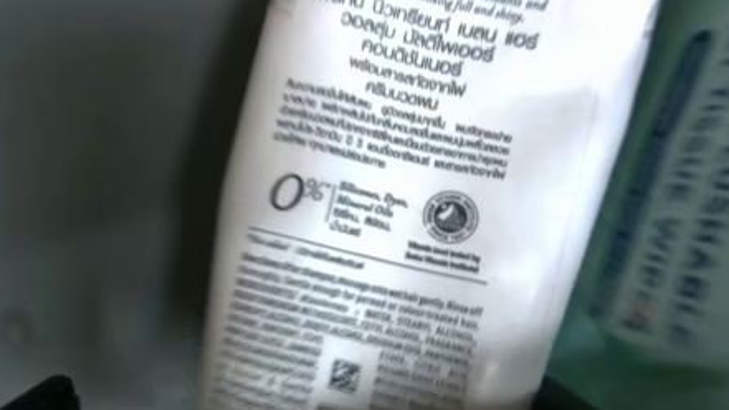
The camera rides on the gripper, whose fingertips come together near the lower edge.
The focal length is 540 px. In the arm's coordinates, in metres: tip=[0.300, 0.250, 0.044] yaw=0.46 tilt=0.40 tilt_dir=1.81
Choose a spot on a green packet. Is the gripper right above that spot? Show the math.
Green packet: pixel (693, 250)
Going straight down, the gripper lands at: (284, 406)
Error right in the picture ~ 0.058 m
Error up in the picture ~ 0.031 m
Picture right, in the arm's axes = (cos(yaw), sin(yaw)) = (cos(0.46), sin(0.46)) = (0.896, 0.444)
Picture up, in the arm's axes = (-sin(yaw), cos(yaw)) = (-0.444, 0.896)
Move = error right * picture right + error up * picture up = 0.058 * (0.896, 0.444) + 0.031 * (-0.444, 0.896) = (0.038, 0.054) m
New position = tip + move = (0.300, 0.250) + (0.038, 0.054) = (0.338, 0.304) m
Length of the move = sqrt(0.038**2 + 0.054**2) = 0.066 m
Lined up (within 0.02 m)? 0.066 >= 0.02, so no
